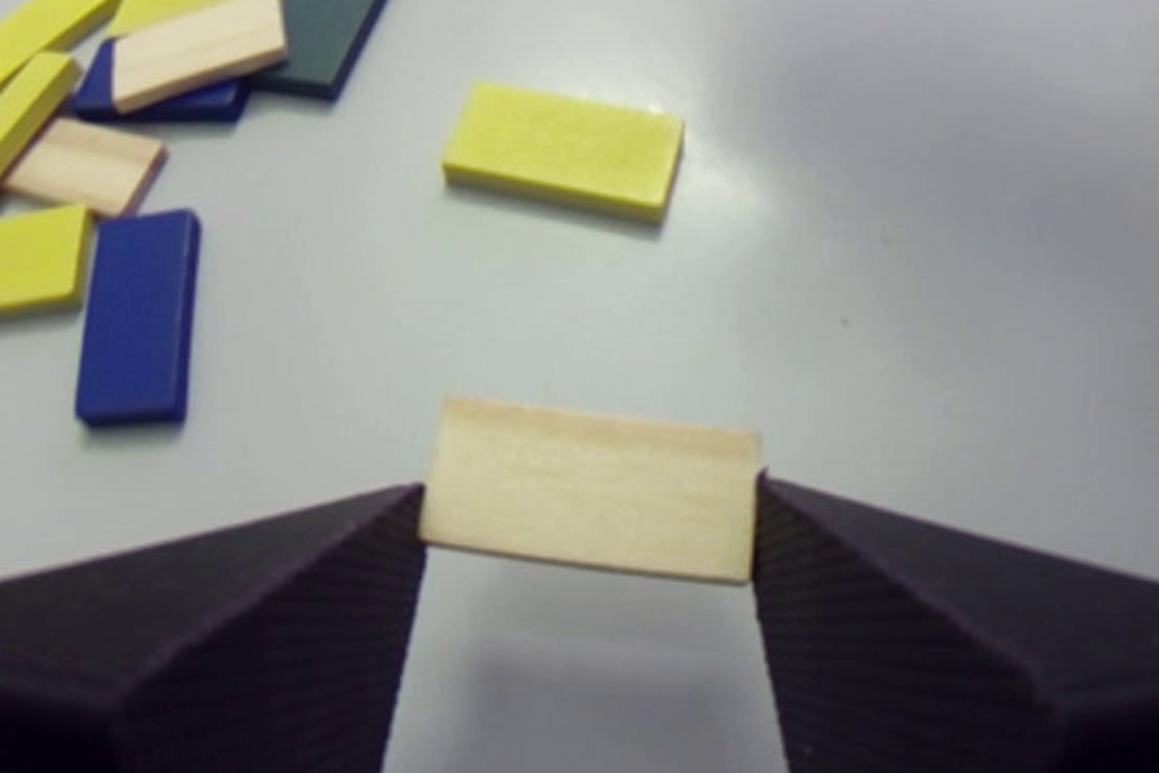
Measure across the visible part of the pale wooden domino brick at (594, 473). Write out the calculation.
Physical span ≈ 2.4 cm
Edge pixels: (583, 565), (601, 416)
Apparent span = √((601 - 583)² + (565 - 416)²) = 150 px
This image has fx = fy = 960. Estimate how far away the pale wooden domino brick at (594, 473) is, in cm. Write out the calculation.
Depth = focal length · physical span / apparent span = 960 · 2.4 / 150 = 15.4 cm
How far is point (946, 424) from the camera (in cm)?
15.1
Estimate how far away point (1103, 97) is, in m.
0.185
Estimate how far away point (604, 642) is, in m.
0.136
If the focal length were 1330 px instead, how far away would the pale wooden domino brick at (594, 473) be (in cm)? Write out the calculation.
Depth = focal length · physical span / apparent span = 1330 · 2.4 / 150 = 21.3 cm
